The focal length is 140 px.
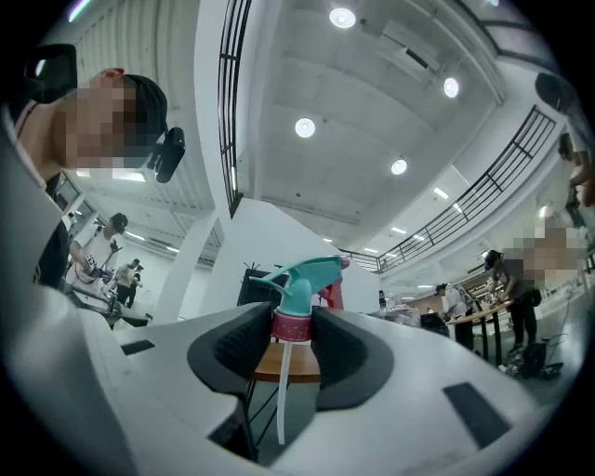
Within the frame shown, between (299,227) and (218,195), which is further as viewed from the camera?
(299,227)

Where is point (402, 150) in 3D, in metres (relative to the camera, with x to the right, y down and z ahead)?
(3.059, -2.433, 3.045)

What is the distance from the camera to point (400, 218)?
443.4 cm

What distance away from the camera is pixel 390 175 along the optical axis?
3712 mm

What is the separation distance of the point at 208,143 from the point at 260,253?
193.9 cm

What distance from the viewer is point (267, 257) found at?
255.2cm

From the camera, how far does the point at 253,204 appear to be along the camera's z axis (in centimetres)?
313.3

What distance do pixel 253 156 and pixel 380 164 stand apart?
3.75m

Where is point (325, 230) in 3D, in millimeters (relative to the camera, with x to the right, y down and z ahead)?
(1360, -238, 5998)

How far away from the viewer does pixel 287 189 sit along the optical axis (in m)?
4.71

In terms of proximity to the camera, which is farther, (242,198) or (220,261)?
(242,198)

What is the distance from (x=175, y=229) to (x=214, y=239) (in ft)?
4.04

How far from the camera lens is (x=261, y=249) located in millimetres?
2618

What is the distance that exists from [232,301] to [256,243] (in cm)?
114.0

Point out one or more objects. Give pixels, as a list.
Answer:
- dip tube (281,390)

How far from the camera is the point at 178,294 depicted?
4.720 feet

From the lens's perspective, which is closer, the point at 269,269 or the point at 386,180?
the point at 269,269

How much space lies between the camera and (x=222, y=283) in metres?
2.12
